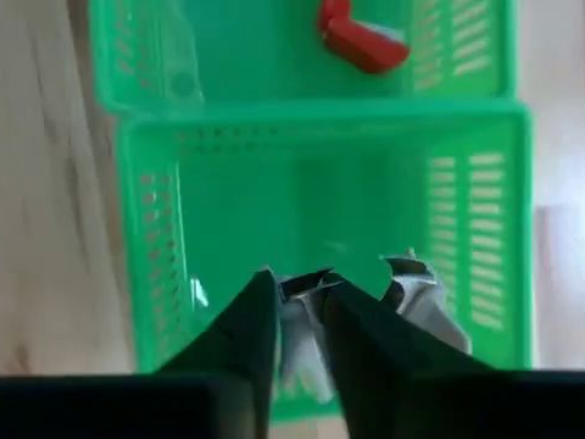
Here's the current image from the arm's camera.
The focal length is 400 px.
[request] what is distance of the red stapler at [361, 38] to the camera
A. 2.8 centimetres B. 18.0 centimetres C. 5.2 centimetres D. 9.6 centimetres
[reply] B. 18.0 centimetres
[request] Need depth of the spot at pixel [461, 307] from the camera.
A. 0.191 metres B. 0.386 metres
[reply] A. 0.191 metres
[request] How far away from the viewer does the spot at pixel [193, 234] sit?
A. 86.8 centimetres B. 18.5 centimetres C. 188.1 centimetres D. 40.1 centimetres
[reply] B. 18.5 centimetres
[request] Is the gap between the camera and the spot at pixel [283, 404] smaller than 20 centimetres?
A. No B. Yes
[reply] B. Yes
